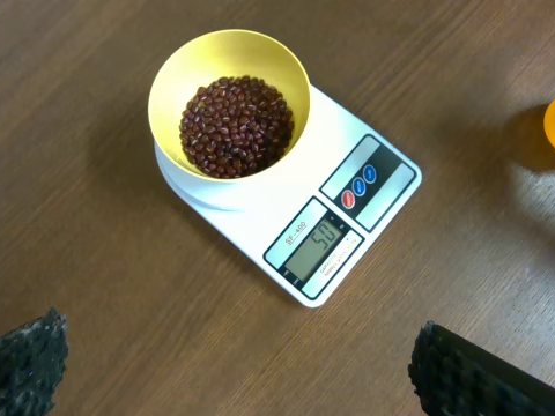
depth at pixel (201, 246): 33.0 centimetres
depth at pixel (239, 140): 30.0 centimetres
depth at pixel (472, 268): 32.7 centimetres
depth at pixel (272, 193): 31.3 centimetres
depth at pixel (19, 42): 38.1 centimetres
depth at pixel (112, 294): 32.0 centimetres
